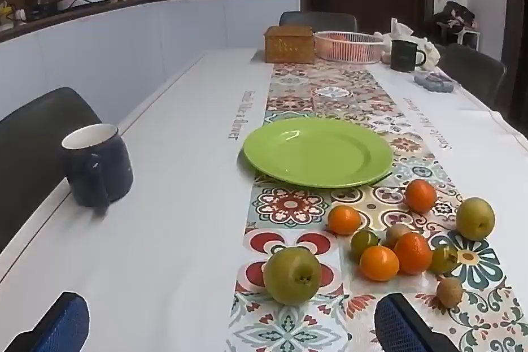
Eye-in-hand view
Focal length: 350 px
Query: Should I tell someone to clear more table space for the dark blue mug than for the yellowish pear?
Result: yes
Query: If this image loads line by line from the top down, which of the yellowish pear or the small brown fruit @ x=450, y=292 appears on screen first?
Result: the yellowish pear
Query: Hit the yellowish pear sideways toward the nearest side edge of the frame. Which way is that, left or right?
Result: right
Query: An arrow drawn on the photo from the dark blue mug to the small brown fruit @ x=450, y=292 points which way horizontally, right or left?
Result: right
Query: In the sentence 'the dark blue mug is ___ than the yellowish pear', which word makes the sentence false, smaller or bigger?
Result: smaller
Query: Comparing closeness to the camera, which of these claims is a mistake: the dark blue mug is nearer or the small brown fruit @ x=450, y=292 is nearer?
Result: the dark blue mug is nearer
